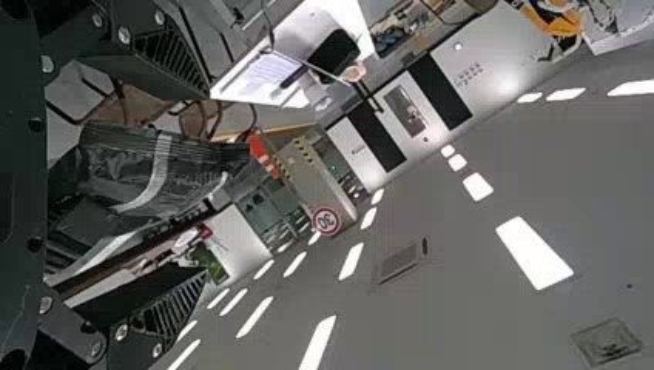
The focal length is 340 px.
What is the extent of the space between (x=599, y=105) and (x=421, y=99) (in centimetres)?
502.3

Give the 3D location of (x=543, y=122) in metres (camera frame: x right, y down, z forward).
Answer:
(3.760, -1.066, 5.757)

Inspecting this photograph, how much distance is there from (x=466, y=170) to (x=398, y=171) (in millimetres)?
3774

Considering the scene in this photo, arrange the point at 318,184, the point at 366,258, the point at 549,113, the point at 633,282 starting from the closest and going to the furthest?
the point at 633,282 < the point at 366,258 < the point at 549,113 < the point at 318,184

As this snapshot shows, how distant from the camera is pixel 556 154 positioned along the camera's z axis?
4.226 metres

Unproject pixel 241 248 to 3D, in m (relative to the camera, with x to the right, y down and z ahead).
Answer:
(-2.308, 1.755, 8.952)

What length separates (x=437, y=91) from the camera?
938.4 cm

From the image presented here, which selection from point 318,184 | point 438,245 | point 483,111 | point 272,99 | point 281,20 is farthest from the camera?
point 483,111

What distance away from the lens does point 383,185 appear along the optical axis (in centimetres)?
1003.1

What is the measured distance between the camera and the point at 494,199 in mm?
4225

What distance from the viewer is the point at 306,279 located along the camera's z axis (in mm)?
6272

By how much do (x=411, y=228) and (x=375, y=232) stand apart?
1182 millimetres

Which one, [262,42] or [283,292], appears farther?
[283,292]

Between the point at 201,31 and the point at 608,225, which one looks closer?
the point at 201,31

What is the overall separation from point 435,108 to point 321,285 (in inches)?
252.31

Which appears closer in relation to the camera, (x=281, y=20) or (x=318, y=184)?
(x=281, y=20)

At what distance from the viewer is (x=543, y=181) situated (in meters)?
3.813

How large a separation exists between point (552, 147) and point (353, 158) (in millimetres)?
5994

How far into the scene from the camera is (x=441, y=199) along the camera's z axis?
557.3 cm

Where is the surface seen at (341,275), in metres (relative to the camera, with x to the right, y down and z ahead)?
(0.224, 1.445, 5.263)

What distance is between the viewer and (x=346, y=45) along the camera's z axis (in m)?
1.354

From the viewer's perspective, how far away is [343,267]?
18.231ft

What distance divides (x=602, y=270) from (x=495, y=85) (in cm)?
811.9
